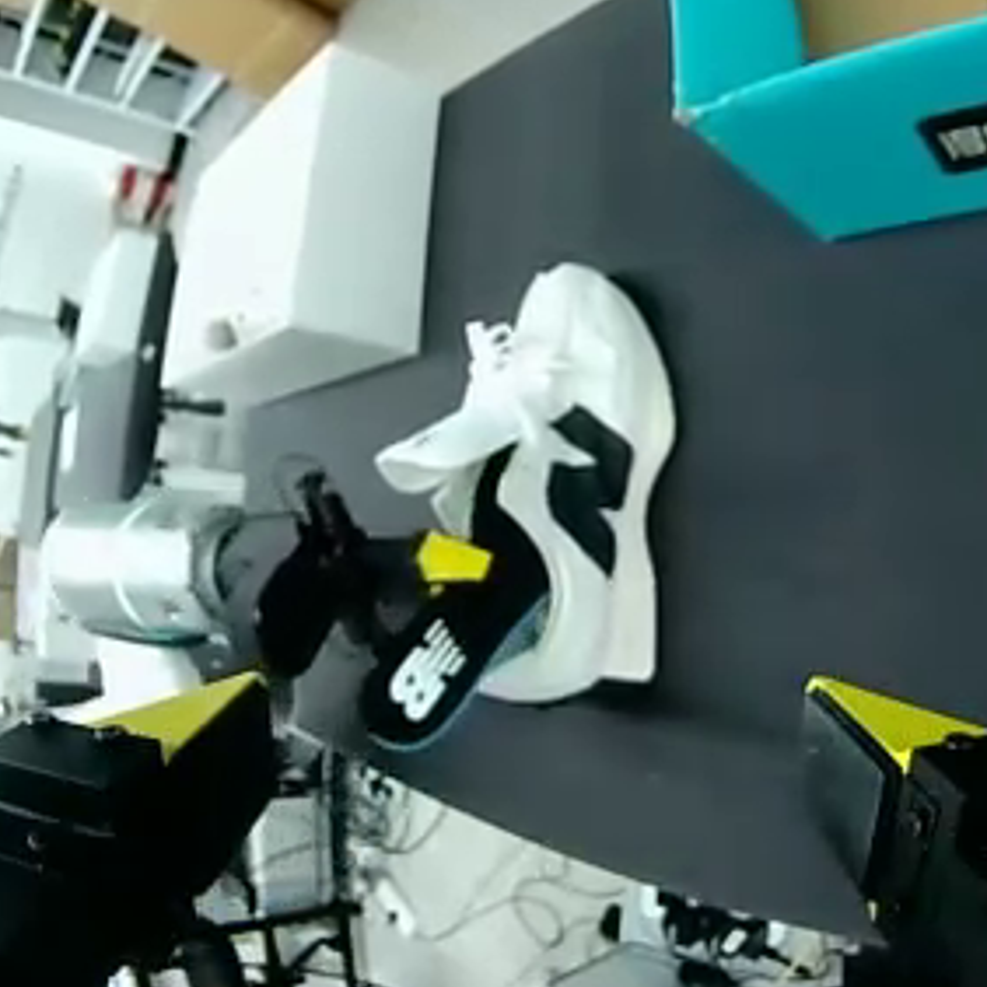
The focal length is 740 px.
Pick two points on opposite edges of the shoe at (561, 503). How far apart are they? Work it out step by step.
Actual size ≈ 25.9 cm
Edge pixels: (478, 322), (643, 681)
Size in the image = √((643 - 478)² + (681 - 322)²) = 395 px
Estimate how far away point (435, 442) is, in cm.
41.4
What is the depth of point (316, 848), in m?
1.869
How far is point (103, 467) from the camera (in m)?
1.699
